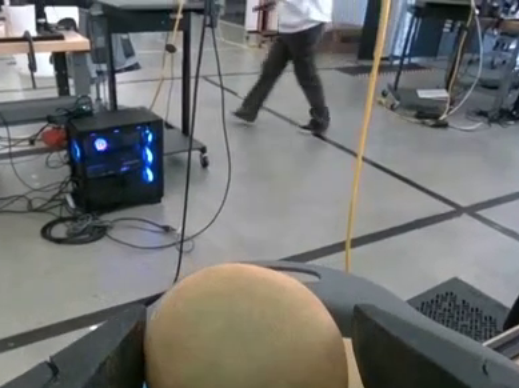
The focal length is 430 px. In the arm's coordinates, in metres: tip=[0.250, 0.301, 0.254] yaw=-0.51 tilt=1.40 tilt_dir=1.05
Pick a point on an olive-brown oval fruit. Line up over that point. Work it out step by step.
Olive-brown oval fruit: at (244, 367)
Going straight down, the gripper lands at: (247, 319)
Error right in the image ≈ -0.003 m
Error up in the image ≈ -0.022 m
Image right, in the arm's axes = (cos(yaw), sin(yaw)) = (cos(-0.51), sin(-0.51)) = (0.873, -0.488)
Image up, in the arm's axes = (-sin(yaw), cos(yaw)) = (0.488, 0.873)
Move = error right × image right + error up × image up = -0.003 × (0.873, -0.488) + (-0.022) × (0.488, 0.873) = (-0.013, -0.018) m
New position = tip + move = (0.250, 0.301) + (-0.013, -0.018) = (0.237, 0.283) m
Length of the move = √((-0.013)² + (-0.018)²) = 0.022 m
Lined up before the move (within 0.02 m)? 0.022 ≥ 0.02, so no
